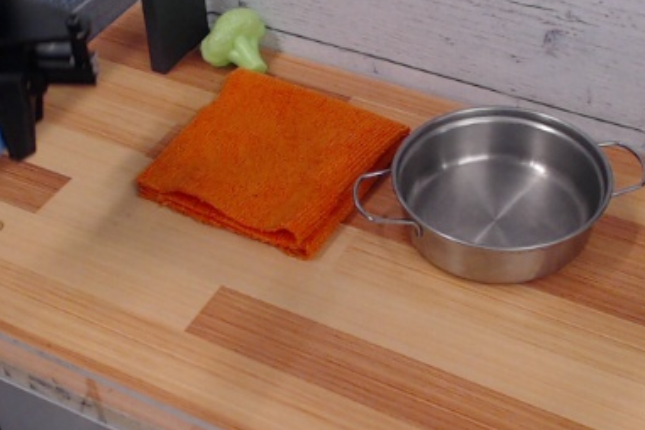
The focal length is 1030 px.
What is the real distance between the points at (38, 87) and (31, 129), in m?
0.017
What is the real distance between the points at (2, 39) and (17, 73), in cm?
1.5
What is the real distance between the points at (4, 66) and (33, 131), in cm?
3.2
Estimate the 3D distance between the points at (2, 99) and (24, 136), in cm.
2.2
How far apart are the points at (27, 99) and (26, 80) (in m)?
0.009
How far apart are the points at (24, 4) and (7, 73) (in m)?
0.028
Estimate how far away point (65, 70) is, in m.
0.401
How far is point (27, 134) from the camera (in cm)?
41.8
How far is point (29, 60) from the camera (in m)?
0.399
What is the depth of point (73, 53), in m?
0.397
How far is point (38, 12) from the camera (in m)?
0.393
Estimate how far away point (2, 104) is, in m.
0.402
